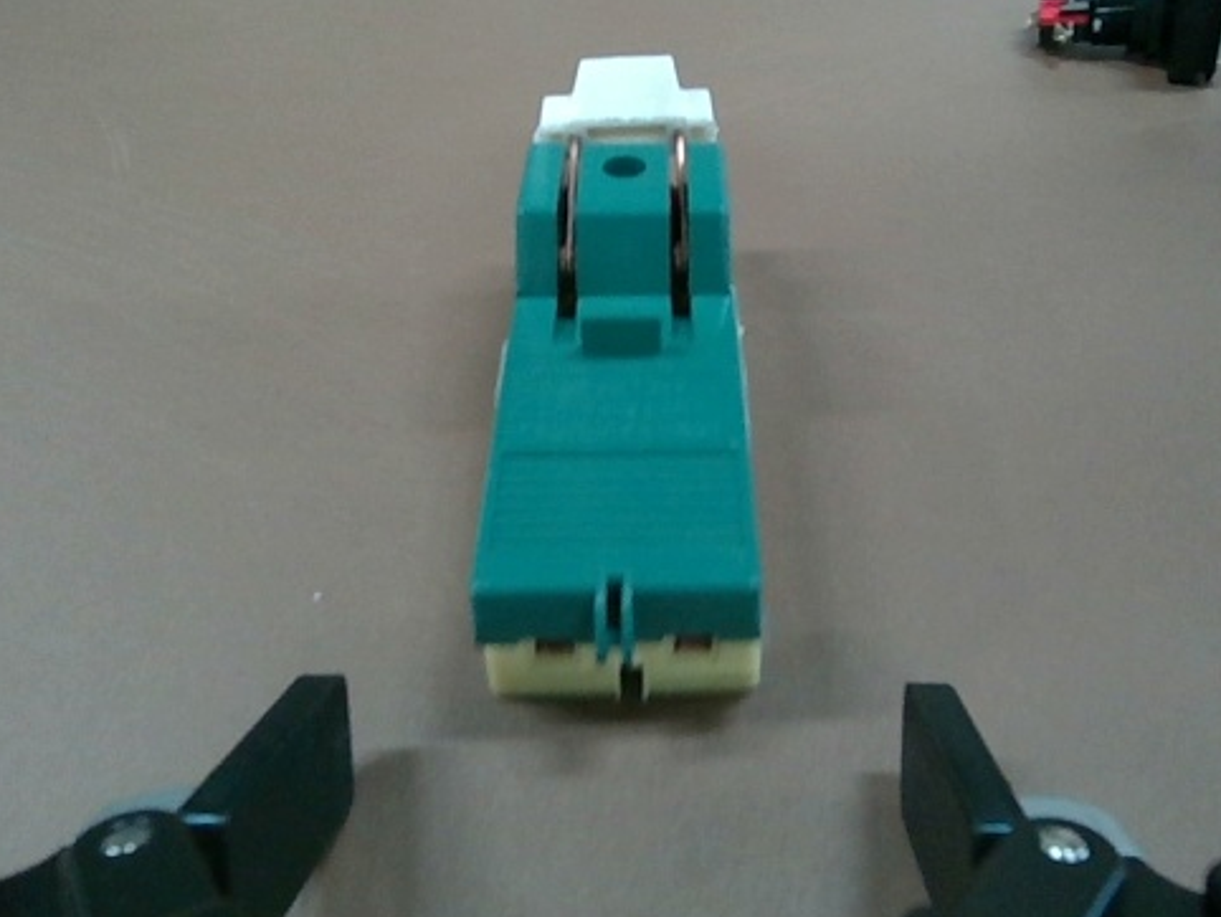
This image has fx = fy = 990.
the load switch at pixel x=619, y=439 width (real)	0.043 metres
depth to the load switch at pixel x=619, y=439	0.162 metres
